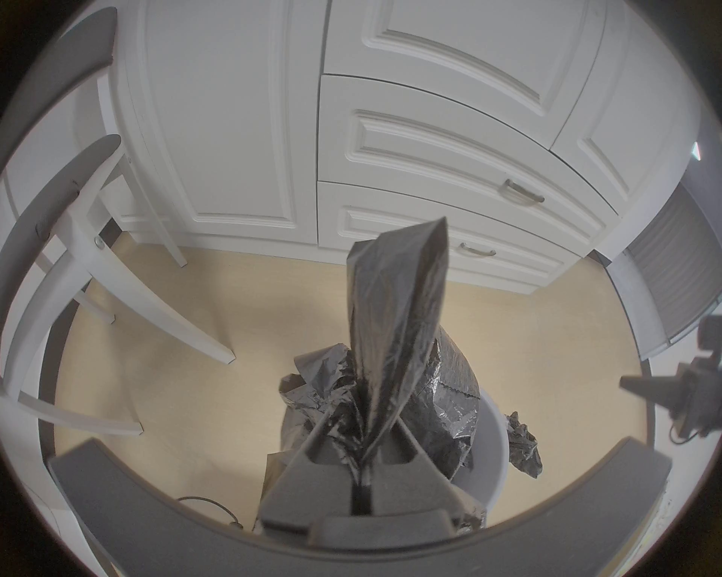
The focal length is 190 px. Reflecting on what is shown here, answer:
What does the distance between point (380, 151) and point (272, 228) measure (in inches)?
11.96

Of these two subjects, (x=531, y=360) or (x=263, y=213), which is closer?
(x=263, y=213)

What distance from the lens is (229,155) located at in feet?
0.91

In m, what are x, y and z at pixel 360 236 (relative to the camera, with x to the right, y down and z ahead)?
(0.000, -0.125, 0.451)

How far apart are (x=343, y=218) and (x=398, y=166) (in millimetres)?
161

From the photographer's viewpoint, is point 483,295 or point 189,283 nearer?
point 189,283

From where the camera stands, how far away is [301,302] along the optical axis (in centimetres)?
48.8

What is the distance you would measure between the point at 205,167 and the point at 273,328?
392 mm

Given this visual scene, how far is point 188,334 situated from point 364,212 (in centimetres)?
39.2

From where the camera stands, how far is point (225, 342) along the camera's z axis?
0.40 m

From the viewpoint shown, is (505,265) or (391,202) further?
(505,265)

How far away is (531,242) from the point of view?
39.6cm

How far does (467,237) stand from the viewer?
42.4 centimetres

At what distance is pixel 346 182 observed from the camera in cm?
33.4

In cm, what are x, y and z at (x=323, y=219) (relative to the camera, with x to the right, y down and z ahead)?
(-8.2, -15.3, 41.4)

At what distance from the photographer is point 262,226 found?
1.414 feet

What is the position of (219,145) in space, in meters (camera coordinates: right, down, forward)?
(-0.260, -0.266, 0.257)

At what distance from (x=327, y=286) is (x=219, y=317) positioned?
0.30 m

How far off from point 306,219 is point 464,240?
0.37 meters

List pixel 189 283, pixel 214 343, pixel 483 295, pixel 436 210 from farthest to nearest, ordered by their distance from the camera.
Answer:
pixel 483 295
pixel 189 283
pixel 436 210
pixel 214 343

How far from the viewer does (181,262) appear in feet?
1.54

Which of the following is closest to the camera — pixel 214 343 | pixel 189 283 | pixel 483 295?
pixel 214 343

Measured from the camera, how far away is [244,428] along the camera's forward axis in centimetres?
31.2
